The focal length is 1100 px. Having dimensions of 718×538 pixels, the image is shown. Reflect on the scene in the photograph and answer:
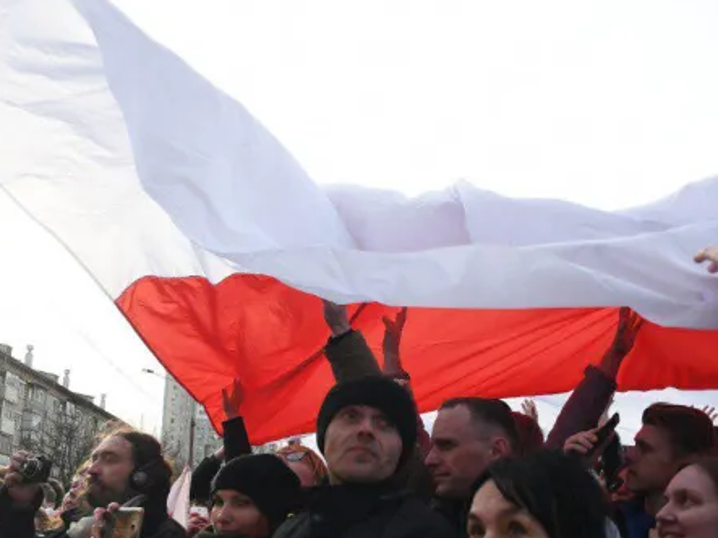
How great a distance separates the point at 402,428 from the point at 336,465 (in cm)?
26

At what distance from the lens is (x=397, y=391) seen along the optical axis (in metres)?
3.55

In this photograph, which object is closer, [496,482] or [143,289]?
[496,482]

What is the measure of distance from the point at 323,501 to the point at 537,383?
2.12 m

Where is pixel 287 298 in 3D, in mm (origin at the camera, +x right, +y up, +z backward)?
(-303, -128, -4684)

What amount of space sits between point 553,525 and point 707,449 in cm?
150

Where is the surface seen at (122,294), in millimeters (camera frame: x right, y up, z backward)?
(-854, -91, -3975)

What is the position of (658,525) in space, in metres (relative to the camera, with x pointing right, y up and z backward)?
(0.80, -0.69, -2.96)

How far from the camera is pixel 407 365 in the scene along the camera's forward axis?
16.8ft

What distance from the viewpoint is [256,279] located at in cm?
454

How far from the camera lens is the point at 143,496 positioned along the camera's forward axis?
4605mm

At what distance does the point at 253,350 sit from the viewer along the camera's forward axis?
480 centimetres

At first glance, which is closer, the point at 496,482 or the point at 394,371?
the point at 496,482

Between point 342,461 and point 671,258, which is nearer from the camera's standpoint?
point 671,258

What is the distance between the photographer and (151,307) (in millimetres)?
4426

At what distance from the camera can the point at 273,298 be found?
4664 millimetres

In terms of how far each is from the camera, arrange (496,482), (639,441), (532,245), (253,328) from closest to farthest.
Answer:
(496,482), (532,245), (639,441), (253,328)

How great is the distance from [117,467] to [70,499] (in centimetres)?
147

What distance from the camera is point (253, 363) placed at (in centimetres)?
483

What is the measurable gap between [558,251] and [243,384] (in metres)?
2.23

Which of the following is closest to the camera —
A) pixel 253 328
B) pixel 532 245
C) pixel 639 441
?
pixel 532 245

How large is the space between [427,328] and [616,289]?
7.21 feet

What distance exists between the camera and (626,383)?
5.21 m
